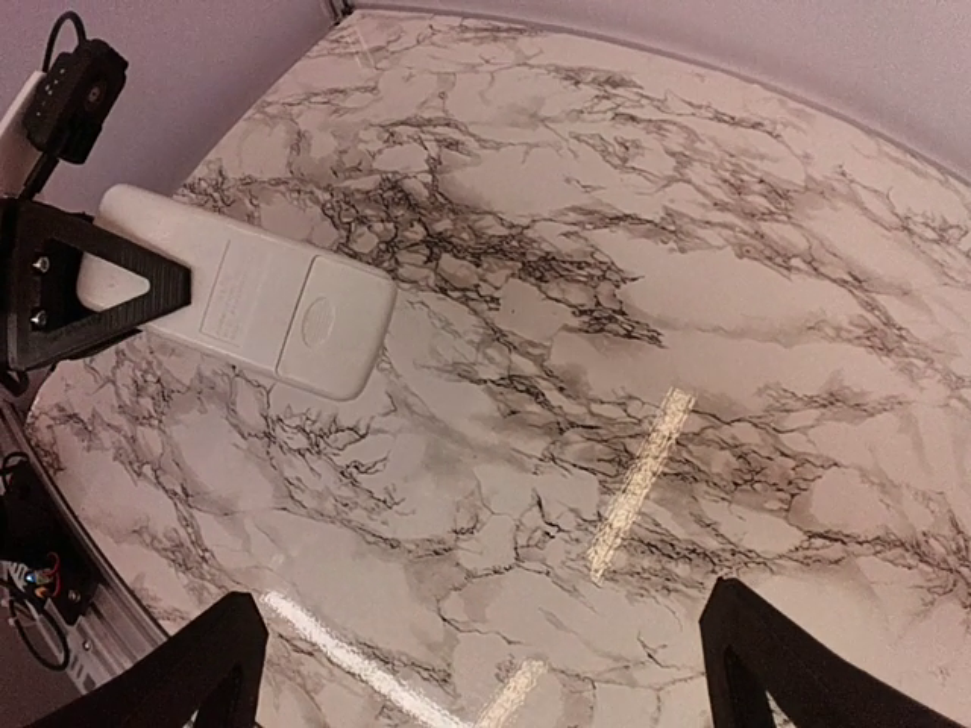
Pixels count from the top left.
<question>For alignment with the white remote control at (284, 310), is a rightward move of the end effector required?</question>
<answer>No.</answer>
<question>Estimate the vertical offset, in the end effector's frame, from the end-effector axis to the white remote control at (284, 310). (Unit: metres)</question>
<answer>0.021 m up.</answer>
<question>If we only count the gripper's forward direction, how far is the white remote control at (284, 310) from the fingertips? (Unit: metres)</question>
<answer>0.115 m.</answer>
